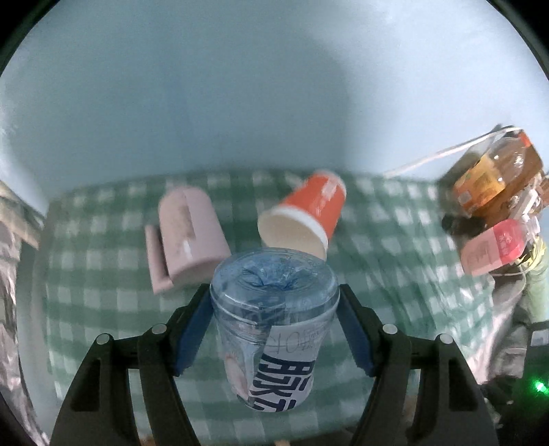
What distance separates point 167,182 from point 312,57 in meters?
0.27

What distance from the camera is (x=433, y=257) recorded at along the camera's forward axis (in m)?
0.30

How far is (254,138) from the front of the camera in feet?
0.85

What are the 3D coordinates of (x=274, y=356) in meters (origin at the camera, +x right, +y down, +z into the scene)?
(0.001, 0.057, 0.084)

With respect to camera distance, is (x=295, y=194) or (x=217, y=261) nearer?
(x=217, y=261)

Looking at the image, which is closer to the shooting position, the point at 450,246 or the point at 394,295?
the point at 394,295

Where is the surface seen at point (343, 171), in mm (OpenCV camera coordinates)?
(122, -103, 341)

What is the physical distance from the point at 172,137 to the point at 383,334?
291mm

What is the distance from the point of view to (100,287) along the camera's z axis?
0.22 m

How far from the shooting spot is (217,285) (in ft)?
0.32

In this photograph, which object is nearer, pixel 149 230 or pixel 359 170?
pixel 149 230

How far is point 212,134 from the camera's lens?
9.59 inches

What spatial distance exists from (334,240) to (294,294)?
21.3 cm

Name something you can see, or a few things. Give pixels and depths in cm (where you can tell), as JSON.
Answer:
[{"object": "orange paper cup", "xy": [305, 216], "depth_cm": 20.5}, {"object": "pale blue wall", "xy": [239, 103], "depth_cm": 20.6}, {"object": "clear plastic cup", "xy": [274, 323]}, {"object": "pink cup", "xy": [188, 237], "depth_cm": 19.3}]

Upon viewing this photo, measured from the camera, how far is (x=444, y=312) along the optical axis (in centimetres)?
25.5

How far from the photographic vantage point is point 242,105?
8.29 inches

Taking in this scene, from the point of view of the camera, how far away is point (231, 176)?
311 mm

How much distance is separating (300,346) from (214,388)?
193 mm
